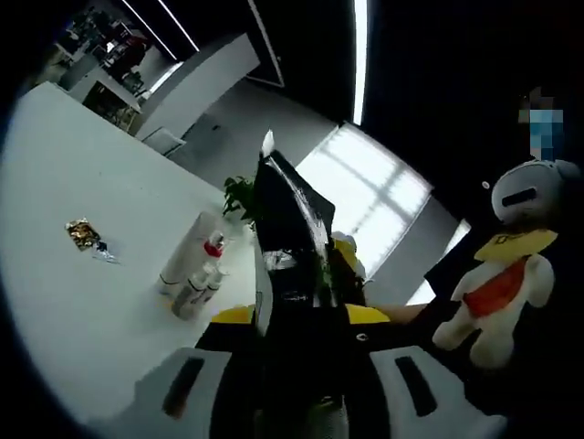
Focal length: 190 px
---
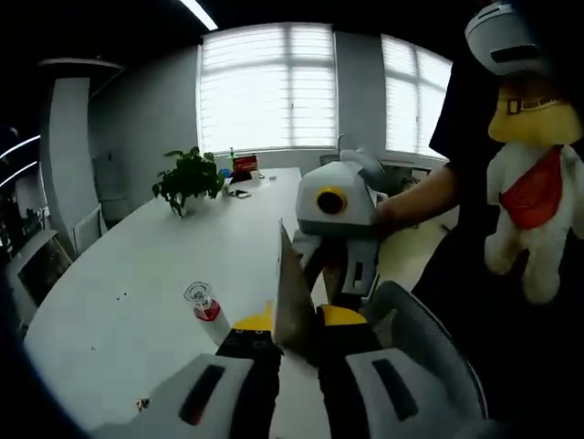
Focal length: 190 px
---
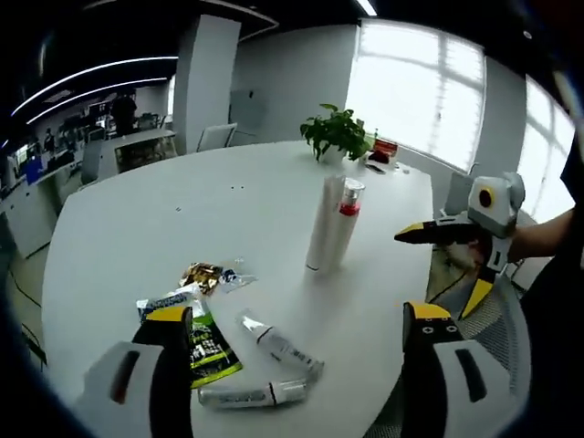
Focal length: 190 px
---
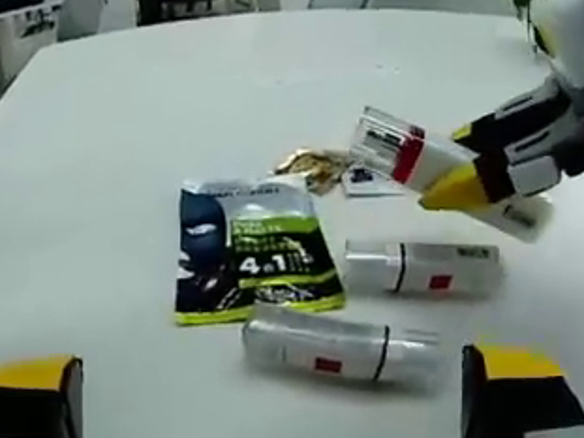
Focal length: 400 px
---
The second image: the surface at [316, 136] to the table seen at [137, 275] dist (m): 2.35
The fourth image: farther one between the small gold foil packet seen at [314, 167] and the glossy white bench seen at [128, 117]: glossy white bench
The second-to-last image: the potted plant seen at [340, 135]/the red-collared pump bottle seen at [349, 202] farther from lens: potted plant
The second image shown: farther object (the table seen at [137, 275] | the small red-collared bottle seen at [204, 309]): table
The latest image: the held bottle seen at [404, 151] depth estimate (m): 0.26
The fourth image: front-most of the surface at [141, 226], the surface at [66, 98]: surface at [141, 226]
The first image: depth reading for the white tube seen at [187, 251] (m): 0.28
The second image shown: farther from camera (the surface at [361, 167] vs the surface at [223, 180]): surface at [223, 180]
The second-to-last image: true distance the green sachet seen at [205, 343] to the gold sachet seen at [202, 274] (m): 0.13
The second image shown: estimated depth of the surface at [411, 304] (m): 0.22
